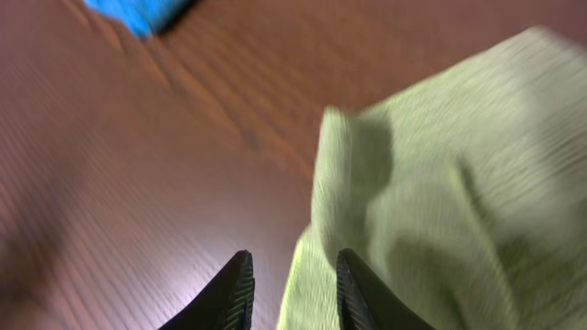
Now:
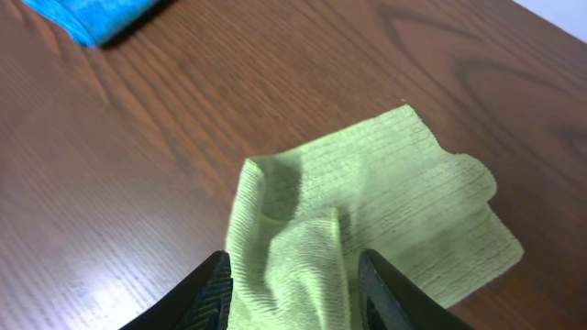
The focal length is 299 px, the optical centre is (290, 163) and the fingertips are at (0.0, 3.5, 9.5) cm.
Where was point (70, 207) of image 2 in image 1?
[143, 198]
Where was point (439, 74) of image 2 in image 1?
out of view
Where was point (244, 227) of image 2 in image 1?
[332, 192]
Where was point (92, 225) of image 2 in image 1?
[165, 216]
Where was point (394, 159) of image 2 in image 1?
[524, 95]
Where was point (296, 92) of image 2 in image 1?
[368, 41]
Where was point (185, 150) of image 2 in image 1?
[250, 124]
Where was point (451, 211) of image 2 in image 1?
out of view
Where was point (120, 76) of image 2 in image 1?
[178, 59]
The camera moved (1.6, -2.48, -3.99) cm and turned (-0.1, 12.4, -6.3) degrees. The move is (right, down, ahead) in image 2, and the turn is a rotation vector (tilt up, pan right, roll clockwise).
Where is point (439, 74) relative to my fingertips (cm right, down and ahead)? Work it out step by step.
Match in image 1: out of view, so can't triangulate
Estimated depth ≈ 27.9 cm
Right of the camera ≈ 14.1 cm
Down from the camera ≈ -8.4 cm
Offset = (right, down, depth) - fingertips = (14.1, -8.4, 27.9) - (0.0, 3.5, 9.5) = (14.1, -11.9, 18.4) cm
Between the fingers? no
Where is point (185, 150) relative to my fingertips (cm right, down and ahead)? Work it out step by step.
Match in image 1: (250, 124)
Lens distortion: small
Corrected for the turn = (250, 124) rotated by (0.1, -12.4, 6.3) degrees = (186, 113)
Shift in y = 113 - 150 = -37 px
Pixels from centre = 113 - 163 = -50 px
Depth = (focal length * move down - pixels from centre * move ahead) / shift = (299 * (-2.48) - (-50) * (-3.99)) / (-37) = (-741.52 - 199.5) / (-37) = -941.02 / (-37) = 25.4 cm
Right of the camera = (x - centre x) * depth / focal length = (185 - 290) * 25.4 / 299 = -8.9 cm
Down from the camera = (y - centre y) * depth / focal length = (150 - 163) * 25.4 / 299 = -1.1 cm
Offset = (right, down, depth) - fingertips = (-8.9, -1.1, 25.4) - (0.0, 3.5, 9.5) = (-8.9, -4.6, 15.9) cm
Between the fingers? no
